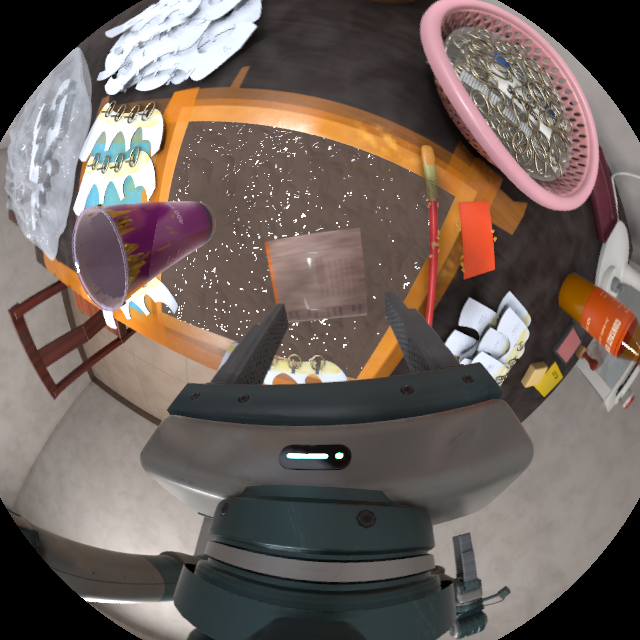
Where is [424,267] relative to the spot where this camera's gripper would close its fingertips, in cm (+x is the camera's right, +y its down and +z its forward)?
(10.2, -4.9, 1.5)

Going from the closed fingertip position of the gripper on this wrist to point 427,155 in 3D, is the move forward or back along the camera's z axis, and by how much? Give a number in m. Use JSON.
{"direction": "back", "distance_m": 0.052}

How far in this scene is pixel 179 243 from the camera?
0.15m

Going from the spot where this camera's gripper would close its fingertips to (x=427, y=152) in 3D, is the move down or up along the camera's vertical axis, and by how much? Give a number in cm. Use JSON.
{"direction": "up", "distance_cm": 15.4}

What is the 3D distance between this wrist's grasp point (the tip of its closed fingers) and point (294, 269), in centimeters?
6.3

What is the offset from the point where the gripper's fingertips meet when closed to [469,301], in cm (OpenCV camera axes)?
(16.6, -1.2, 1.6)

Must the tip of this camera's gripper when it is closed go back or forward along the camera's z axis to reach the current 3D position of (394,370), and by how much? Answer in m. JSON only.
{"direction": "forward", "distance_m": 0.094}

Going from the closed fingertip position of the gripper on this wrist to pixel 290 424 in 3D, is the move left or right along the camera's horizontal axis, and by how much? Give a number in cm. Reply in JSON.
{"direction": "left", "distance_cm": 2.4}

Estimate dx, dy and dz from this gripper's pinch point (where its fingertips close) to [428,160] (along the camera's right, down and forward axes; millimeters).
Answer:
(92, -146, -50)

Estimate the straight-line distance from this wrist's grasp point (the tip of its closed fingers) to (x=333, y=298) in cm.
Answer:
3.2

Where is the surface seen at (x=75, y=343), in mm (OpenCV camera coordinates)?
(-922, 89, 457)

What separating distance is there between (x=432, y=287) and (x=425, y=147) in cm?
15.2

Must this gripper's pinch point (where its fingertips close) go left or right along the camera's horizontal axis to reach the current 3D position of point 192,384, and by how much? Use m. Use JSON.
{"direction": "left", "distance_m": 0.072}

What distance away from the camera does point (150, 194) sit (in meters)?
0.19

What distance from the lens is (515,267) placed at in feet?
0.68

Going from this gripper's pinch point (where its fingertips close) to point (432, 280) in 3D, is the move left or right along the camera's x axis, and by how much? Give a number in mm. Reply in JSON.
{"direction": "right", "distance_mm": 110}

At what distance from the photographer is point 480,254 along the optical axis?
20.5cm

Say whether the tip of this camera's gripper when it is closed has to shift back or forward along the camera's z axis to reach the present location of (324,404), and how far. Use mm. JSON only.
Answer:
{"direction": "back", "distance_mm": 139}

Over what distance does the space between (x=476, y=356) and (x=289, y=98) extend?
38.3 centimetres
